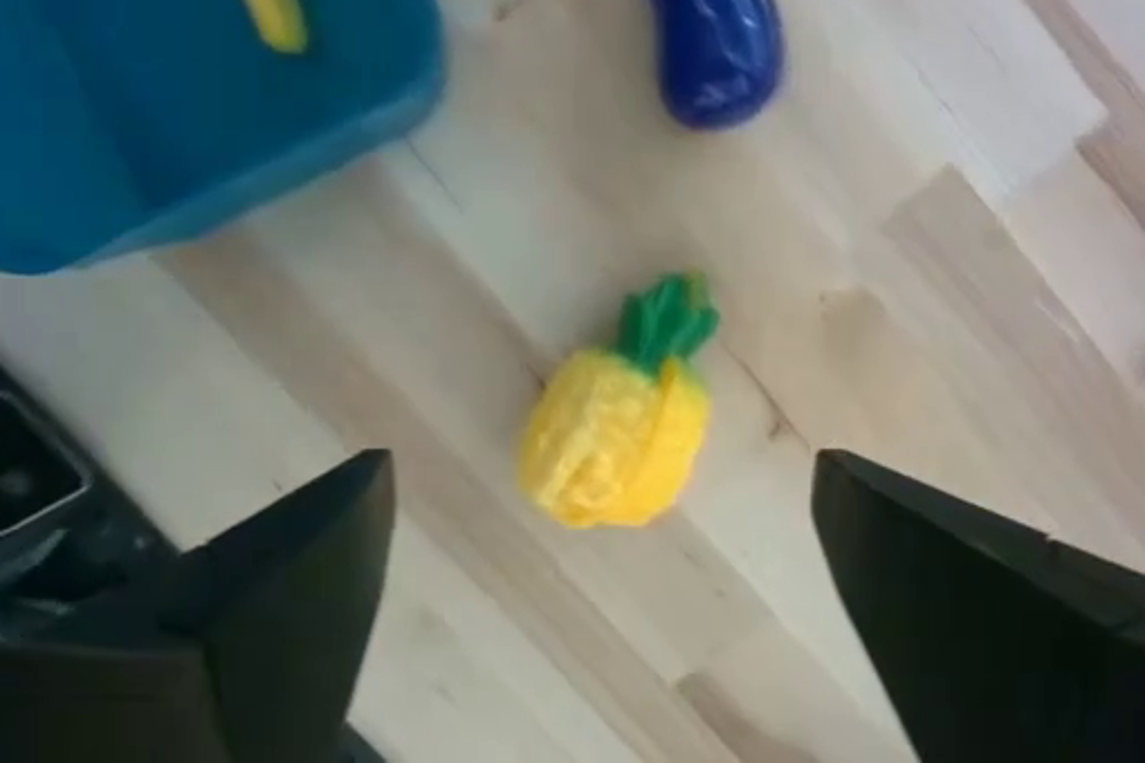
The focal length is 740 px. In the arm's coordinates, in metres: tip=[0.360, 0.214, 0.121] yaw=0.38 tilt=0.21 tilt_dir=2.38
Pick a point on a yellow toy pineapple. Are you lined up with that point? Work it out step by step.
Yellow toy pineapple: pixel (620, 414)
Spot straight below the gripper: (624, 367)
Gap right in the picture ≈ 0.000 m
Gap up in the picture ≈ -0.012 m
Picture right, in the arm's axes = (cos(yaw), sin(yaw)) = (cos(0.38), sin(0.38)) = (0.929, 0.371)
Picture up, in the arm's axes = (-sin(yaw), cos(yaw)) = (-0.371, 0.929)
Move = gap right × picture right + gap up × picture up = 0.000 × (0.929, 0.371) + (-0.012) × (-0.371, 0.929) = (0.004, -0.011) m
Target = tip + move = (0.360, 0.214) + (0.004, -0.011) = (0.364, 0.203) m
Length of the move = √(0.004² + (-0.011)²) = 0.012 m
Lined up (within 0.02 m)? 0.012 < 0.02, so yes
